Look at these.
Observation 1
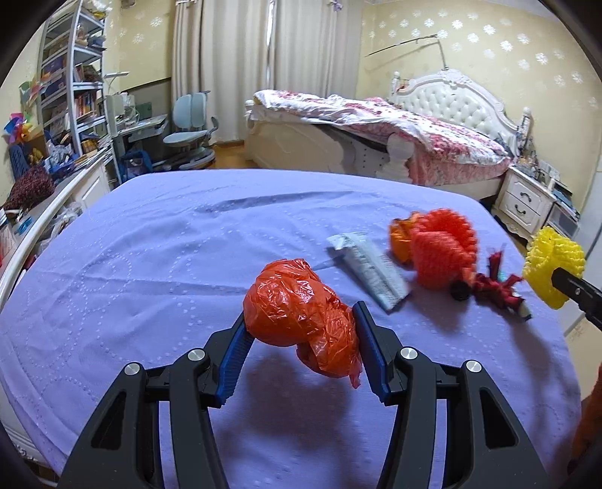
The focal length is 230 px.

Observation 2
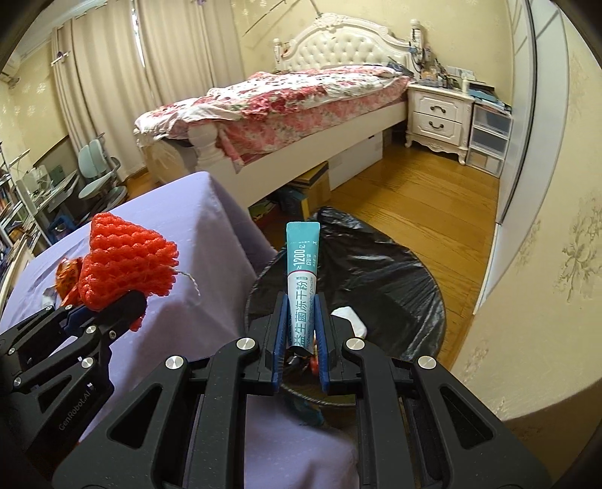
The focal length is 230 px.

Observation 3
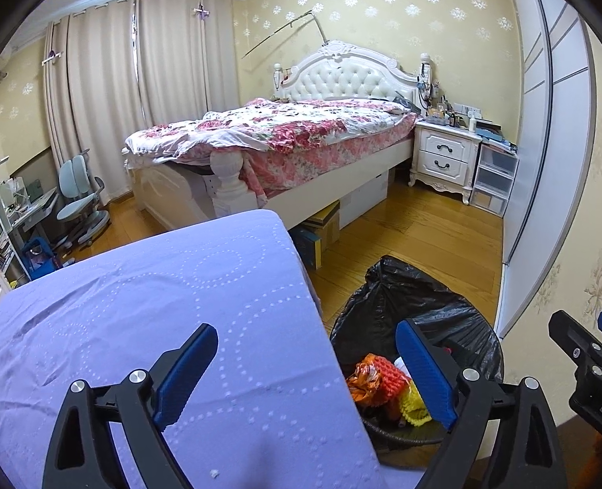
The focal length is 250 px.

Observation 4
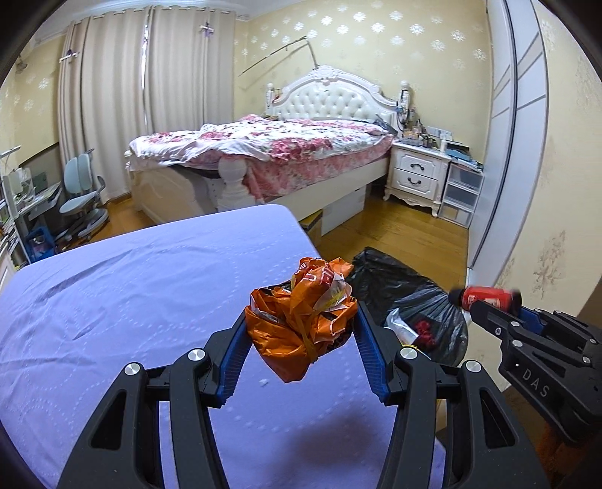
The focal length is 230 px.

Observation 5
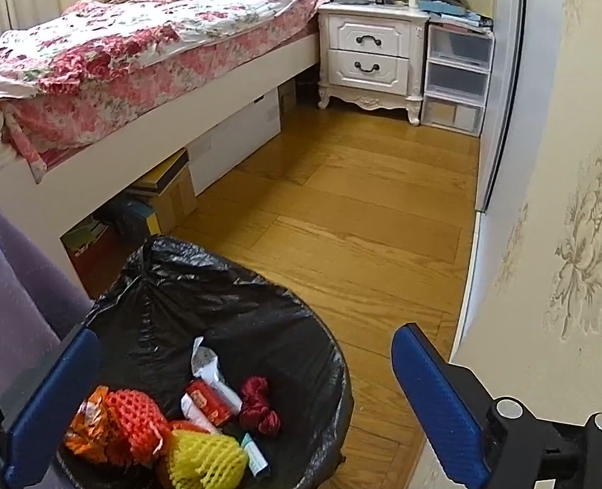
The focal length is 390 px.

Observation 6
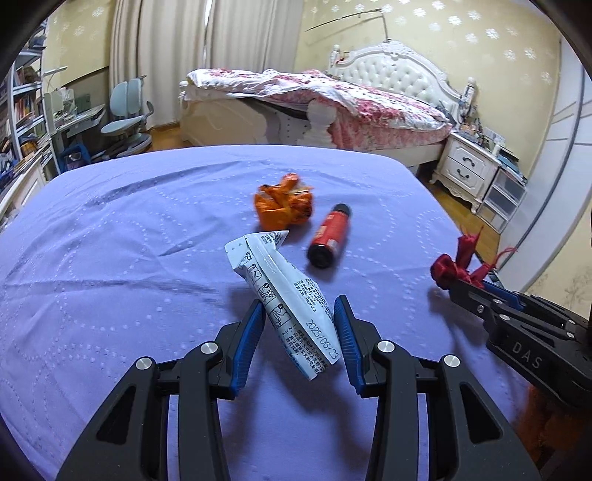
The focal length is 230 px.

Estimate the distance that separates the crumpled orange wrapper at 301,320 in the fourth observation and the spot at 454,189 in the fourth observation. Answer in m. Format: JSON {"result_m": 2.050}
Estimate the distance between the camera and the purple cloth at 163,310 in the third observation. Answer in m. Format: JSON {"result_m": 0.208}
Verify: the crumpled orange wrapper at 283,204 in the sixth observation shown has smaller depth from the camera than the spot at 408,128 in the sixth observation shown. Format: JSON {"result": true}
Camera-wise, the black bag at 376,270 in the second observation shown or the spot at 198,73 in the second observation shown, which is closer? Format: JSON {"result": "black bag at 376,270 in the second observation shown"}
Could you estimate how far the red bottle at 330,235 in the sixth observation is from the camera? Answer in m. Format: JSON {"result_m": 0.170}
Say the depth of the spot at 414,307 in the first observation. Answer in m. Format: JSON {"result_m": 0.179}
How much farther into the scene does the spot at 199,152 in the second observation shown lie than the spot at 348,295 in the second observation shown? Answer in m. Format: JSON {"result_m": 0.273}
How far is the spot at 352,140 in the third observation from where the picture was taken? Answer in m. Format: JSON {"result_m": 1.033}
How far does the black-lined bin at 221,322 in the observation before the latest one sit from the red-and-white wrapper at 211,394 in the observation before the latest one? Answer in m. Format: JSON {"result_m": 0.079}
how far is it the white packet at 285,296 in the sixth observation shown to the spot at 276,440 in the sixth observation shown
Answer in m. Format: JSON {"result_m": 0.081}
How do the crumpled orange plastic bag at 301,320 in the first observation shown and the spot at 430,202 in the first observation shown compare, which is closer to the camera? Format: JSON {"result": "crumpled orange plastic bag at 301,320 in the first observation shown"}
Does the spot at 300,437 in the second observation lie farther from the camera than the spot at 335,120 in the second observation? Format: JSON {"result": false}
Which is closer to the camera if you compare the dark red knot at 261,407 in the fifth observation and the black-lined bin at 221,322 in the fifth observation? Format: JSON {"result": "dark red knot"}
